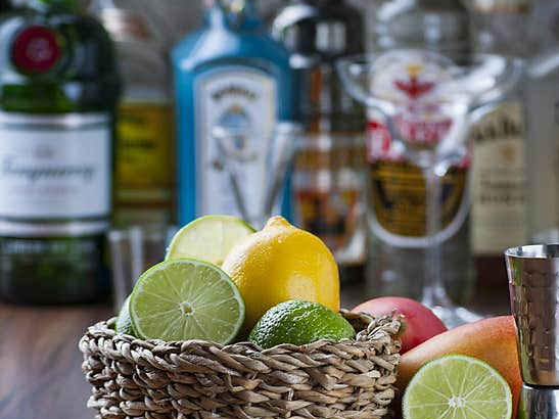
Depth to the dark liquor bottle located at x=324, y=97, please. I need it in metres. Leave out the unit.
1.62
Estimate how far from the lens the wicker basket is. I need it in metres. Leave out the unit.
1.05
How far off is the blue gin bottle located at x=227, y=88 from whoever took this picture in metres? Leave out the unit.
1.60
What is the Euclidean distance between the dark liquor bottle located at x=324, y=97 and the stainless steel jigger located at x=551, y=347 in metres? Leave out the unit.
0.59
